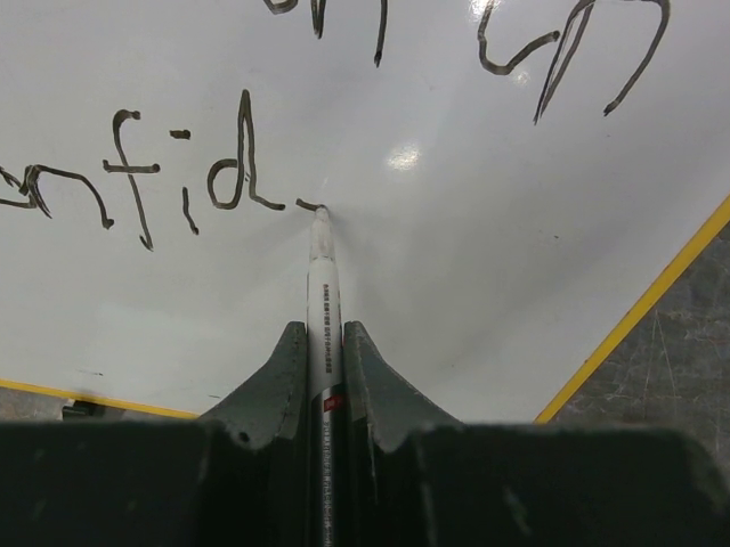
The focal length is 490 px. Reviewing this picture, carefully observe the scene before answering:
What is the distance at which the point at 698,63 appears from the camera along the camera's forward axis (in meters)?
0.140

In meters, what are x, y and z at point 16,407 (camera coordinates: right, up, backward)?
(-0.214, -0.083, -0.287)

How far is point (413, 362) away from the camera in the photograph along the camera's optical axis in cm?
23.7

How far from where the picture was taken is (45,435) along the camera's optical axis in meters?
0.031

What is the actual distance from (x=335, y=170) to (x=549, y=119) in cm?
6.8

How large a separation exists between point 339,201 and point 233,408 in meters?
0.109

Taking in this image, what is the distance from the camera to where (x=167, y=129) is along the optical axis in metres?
0.159

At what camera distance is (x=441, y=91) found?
148 mm

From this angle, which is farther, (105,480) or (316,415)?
(316,415)

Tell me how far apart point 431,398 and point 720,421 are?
240 mm

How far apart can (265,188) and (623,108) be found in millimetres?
116

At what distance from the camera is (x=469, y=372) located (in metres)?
0.240

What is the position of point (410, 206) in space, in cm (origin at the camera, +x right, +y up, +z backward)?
(1.6, 2.4, -17.6)

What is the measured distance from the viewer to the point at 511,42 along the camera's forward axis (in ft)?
0.453

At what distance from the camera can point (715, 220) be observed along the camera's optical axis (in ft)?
0.572

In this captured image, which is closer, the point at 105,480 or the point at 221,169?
the point at 105,480

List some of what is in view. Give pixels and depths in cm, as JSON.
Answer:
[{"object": "marker", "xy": [322, 285], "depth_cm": 14.6}]
